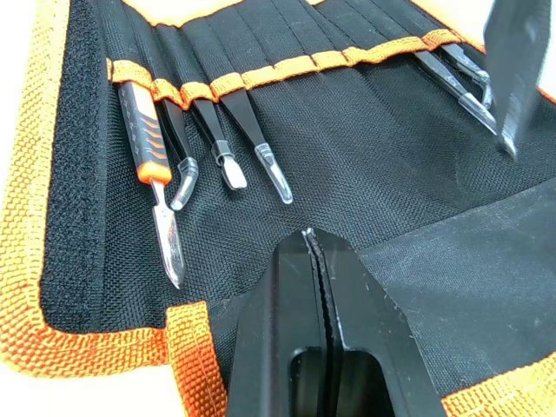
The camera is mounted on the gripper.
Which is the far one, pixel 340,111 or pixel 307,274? pixel 340,111
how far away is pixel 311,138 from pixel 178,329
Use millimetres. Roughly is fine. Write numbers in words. seventy-nine millimetres
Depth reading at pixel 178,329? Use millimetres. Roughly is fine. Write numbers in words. eighty-one millimetres
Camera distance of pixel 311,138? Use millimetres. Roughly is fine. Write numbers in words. one hundred twenty-six millimetres
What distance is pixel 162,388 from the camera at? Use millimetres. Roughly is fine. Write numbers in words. seventy-nine millimetres
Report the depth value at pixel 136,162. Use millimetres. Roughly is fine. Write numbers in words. one hundred three millimetres
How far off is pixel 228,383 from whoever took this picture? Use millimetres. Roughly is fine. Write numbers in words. seventy-two millimetres
